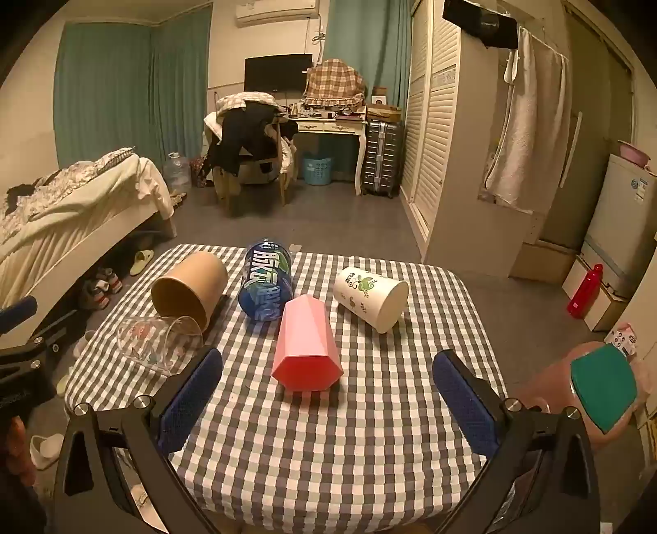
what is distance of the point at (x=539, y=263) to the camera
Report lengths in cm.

around 123.0 cm

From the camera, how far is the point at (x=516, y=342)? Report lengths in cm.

around 92.3 cm

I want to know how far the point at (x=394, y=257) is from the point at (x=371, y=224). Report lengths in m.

around 0.440 m

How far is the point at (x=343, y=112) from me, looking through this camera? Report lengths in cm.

around 191.6 cm

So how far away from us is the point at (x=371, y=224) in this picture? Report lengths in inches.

around 70.6 in

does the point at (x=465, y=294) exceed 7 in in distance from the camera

yes

